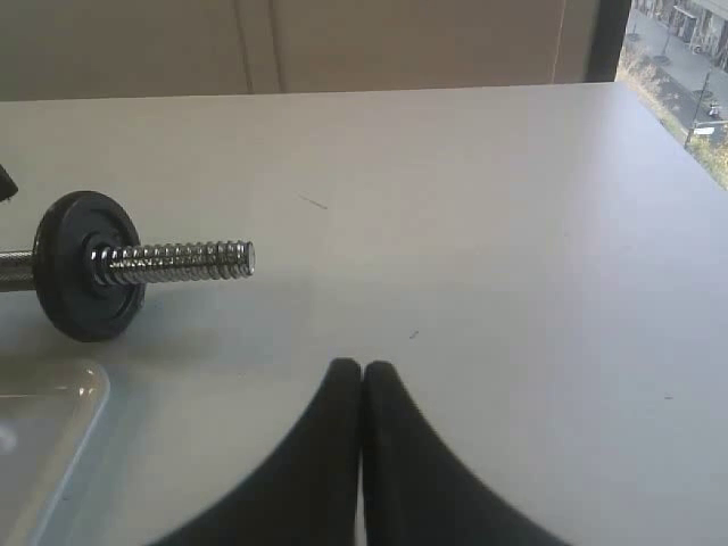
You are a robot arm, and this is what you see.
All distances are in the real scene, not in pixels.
Please compute the straight-line distance between pixel (x=365, y=232) and pixel (x=165, y=444). A rough figure will do. 213 mm.
From this vantage point, how far off is pixel (x=667, y=367)? A rough figure will do. 310 mm.
distance camera pixel (x=54, y=411)
A rough figure will do. 318 mm.
Pixel (x=365, y=232) vs pixel (x=576, y=477), which is nearer the lens? Pixel (x=576, y=477).
Give the depth of pixel (x=165, y=444) relative to the camera. A rough figure will do. 299 mm.
Camera-to-pixel (x=190, y=458) range? A rough figure will do. 289 mm.
Estimate depth: pixel (x=63, y=208). A rough figure will do. 311 mm.
